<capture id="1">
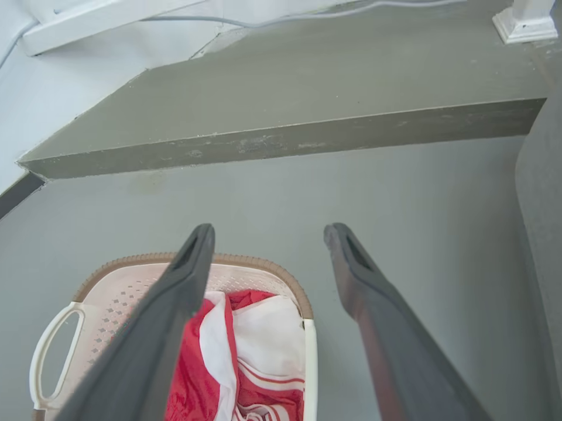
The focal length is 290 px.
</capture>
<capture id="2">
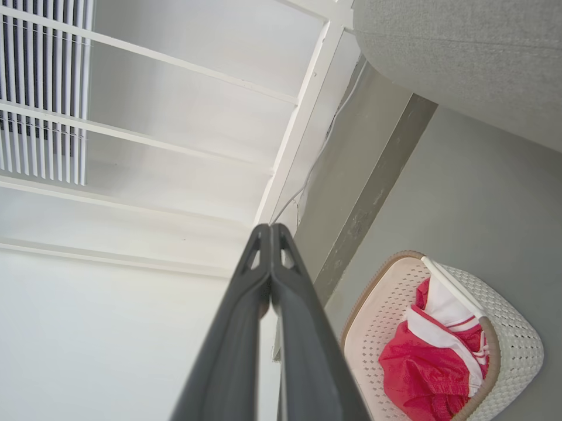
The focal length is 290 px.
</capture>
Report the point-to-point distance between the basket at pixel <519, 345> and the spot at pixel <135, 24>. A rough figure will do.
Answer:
1.04 m
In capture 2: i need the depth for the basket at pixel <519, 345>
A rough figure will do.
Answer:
0.34 m
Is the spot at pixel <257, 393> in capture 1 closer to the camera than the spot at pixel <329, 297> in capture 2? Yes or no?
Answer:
yes
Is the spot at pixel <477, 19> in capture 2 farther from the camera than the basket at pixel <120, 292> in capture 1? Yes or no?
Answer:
no
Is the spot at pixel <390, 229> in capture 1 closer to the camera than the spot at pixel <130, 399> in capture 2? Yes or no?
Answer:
yes
